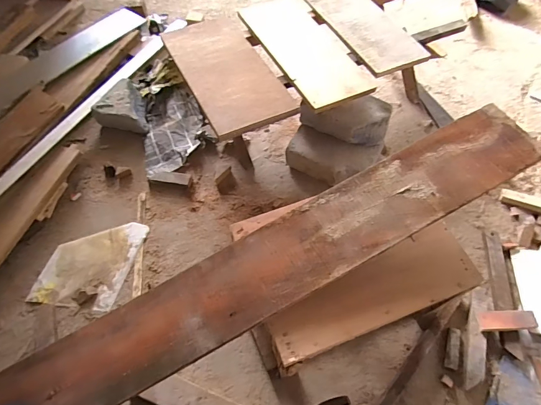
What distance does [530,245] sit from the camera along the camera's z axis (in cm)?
79.8

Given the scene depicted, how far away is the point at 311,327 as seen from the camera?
515mm

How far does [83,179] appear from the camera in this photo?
893mm

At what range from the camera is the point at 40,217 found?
812 millimetres

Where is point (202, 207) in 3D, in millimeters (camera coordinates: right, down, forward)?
(-159, 12, 853)

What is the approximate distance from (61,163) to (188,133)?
1.016 ft

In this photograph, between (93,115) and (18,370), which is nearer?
(18,370)

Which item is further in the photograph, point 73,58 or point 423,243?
point 73,58

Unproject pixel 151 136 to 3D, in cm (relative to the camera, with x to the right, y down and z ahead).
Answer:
(-31.1, -17.3, 95.3)

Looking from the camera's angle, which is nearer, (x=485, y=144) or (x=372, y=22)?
(x=485, y=144)

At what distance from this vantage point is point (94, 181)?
35.04 inches

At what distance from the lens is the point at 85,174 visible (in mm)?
897

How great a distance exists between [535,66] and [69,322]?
1.410 m

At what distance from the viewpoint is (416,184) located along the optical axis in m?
0.548

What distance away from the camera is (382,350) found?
2.293 feet

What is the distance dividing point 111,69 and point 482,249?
106.8 centimetres

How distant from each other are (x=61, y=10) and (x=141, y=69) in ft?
1.445

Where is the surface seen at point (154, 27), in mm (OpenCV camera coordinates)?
(-375, -568, 1178)

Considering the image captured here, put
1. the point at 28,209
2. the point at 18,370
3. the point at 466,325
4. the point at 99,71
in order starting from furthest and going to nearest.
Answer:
the point at 99,71
the point at 28,209
the point at 466,325
the point at 18,370

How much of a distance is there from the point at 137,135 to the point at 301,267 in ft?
2.159

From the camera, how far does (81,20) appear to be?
4.159ft

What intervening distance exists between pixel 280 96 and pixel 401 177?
0.305 m

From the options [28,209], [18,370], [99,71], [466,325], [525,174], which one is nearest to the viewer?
[18,370]
